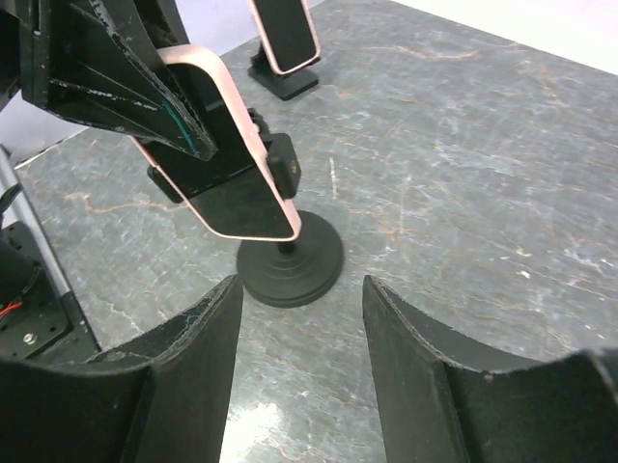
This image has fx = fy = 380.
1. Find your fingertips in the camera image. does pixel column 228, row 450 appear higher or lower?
Lower.
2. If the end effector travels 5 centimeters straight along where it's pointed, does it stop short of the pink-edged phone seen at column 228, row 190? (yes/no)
Yes.
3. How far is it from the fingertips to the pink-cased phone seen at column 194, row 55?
approx 4.3 inches
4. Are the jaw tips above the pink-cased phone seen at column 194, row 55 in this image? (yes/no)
No.
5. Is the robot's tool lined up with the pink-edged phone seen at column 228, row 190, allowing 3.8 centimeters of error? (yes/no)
No.
